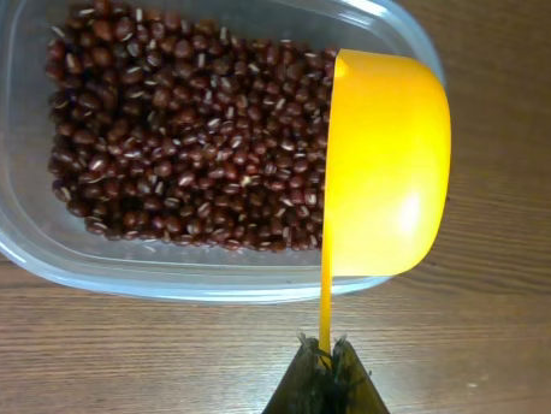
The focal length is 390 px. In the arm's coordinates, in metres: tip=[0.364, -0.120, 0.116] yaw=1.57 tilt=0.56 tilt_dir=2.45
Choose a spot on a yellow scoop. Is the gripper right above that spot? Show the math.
Yellow scoop: at (389, 116)
Going straight down, the gripper lands at: (280, 310)
Offset right in the image ≈ 0.019 m
Offset up in the image ≈ 0.062 m
Image right, in the arm's axes = (cos(yaw), sin(yaw)) = (cos(1.57), sin(1.57)) = (0.001, 1.000)
Image up, in the arm's axes = (-sin(yaw), cos(yaw)) = (-1.000, 0.001)
Move = offset right × image right + offset up × image up = 0.019 × (0.001, 1.000) + 0.062 × (-1.000, 0.001) = (-0.062, 0.019) m
New position = tip + move = (0.364, -0.120) + (-0.062, 0.019) = (0.302, -0.101) m
Distance to move = √((-0.062)² + 0.019²) = 0.065 m
Lined up (within 0.02 m)? 0.065 ≥ 0.02, so no
